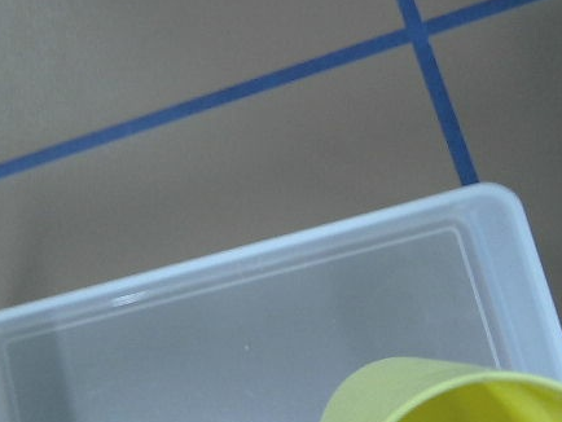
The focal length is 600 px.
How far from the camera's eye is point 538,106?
33.6cm

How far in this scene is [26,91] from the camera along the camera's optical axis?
392mm

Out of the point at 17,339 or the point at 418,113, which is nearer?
the point at 418,113

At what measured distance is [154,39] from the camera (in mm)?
377

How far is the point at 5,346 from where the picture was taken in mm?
386

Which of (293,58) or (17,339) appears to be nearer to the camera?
(293,58)

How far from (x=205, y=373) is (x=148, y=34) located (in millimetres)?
213

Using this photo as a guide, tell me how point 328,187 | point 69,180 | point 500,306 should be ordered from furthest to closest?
point 69,180 > point 328,187 > point 500,306

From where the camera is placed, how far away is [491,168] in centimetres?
33.9

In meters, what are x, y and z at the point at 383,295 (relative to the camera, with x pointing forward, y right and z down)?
(0.346, 0.059, 0.048)

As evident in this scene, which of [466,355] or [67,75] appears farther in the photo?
[67,75]

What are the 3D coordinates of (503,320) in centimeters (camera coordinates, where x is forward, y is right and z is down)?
(33.1, 12.1, 5.9)

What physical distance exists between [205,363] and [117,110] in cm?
16.6

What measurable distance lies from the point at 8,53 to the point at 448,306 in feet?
1.053

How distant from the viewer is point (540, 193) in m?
0.334

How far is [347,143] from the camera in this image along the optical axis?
354mm

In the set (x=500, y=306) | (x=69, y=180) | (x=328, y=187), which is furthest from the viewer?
(x=69, y=180)

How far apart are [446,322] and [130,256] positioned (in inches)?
7.55

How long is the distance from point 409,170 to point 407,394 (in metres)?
0.194

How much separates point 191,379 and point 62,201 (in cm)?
13.8

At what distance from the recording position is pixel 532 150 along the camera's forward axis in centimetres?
33.6

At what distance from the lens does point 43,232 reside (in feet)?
1.268

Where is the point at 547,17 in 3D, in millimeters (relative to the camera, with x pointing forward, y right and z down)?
(336, 151, -110)
